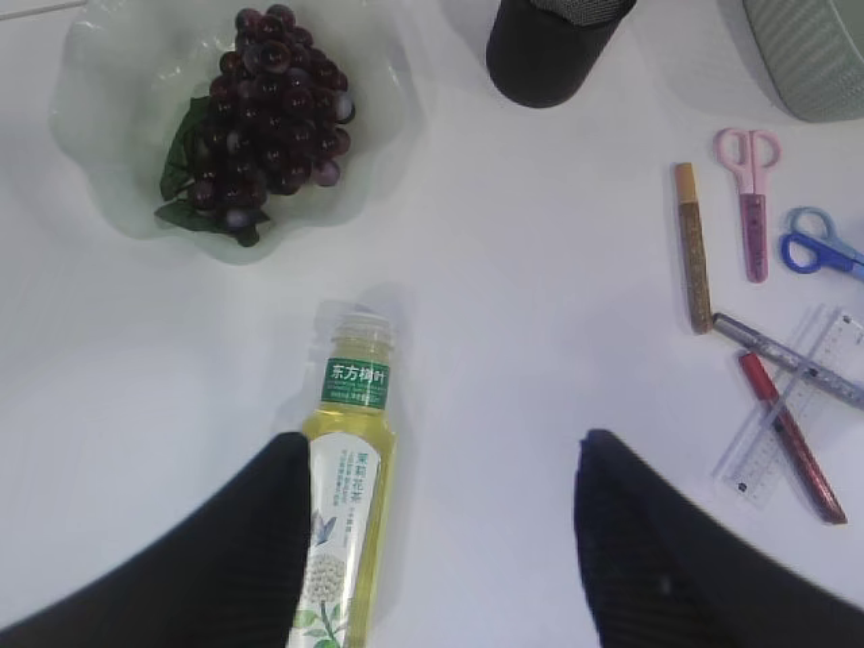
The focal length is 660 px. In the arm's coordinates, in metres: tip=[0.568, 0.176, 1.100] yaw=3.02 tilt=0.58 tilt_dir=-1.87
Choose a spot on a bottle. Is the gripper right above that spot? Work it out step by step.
Bottle: at (347, 486)
Where the gripper would land: (383, 448)
Error right in the picture ≈ -0.020 m
Error up in the picture ≈ -0.021 m
Picture right, in the arm's axes = (cos(yaw), sin(yaw)) = (cos(3.02), sin(3.02)) = (-0.993, 0.121)
Picture up, in the arm's axes = (-sin(yaw), cos(yaw)) = (-0.121, -0.993)
Move = error right × picture right + error up × picture up = -0.020 × (-0.993, 0.121) + (-0.021) × (-0.121, -0.993) = (0.022, 0.018) m
Target = tip + move = (0.568, 0.176) + (0.022, 0.018) = (0.590, 0.194) m
Distance to move = √(0.022² + 0.018²) = 0.028 m
Lined up (within 0.02 m)? 0.028 ≥ 0.02, so no
